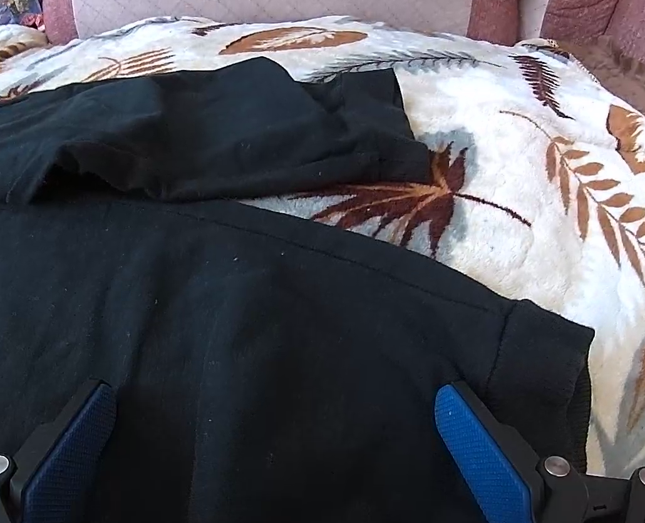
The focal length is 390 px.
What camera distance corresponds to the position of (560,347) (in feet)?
0.36

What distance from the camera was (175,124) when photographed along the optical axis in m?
0.19

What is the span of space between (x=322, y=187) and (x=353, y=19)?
399mm

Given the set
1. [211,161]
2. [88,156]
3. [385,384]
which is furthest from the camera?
[211,161]

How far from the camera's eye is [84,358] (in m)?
0.11

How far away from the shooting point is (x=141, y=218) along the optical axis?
0.15 m

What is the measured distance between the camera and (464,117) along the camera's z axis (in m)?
0.24

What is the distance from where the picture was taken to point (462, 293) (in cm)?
13.0

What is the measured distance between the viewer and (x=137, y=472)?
0.284ft

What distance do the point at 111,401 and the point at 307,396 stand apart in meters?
0.06

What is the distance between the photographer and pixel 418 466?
0.315 ft

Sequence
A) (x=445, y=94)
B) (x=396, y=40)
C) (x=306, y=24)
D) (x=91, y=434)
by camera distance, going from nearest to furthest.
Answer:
(x=91, y=434) → (x=445, y=94) → (x=396, y=40) → (x=306, y=24)

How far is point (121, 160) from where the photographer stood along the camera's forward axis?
155 mm

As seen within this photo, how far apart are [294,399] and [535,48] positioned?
0.59 meters

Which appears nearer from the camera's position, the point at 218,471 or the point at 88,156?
the point at 218,471

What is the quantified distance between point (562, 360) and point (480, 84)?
0.871ft

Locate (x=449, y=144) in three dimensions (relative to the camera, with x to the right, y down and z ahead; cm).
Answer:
(7.7, -6.9, 21.3)

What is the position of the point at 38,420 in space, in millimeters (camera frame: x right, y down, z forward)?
(-88, 51, 89)

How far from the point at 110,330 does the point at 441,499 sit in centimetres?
11.8

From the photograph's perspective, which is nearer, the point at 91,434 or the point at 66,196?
the point at 91,434

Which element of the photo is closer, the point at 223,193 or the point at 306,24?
the point at 223,193

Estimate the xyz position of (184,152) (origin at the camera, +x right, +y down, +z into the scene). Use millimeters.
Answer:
(-66, -54, 174)
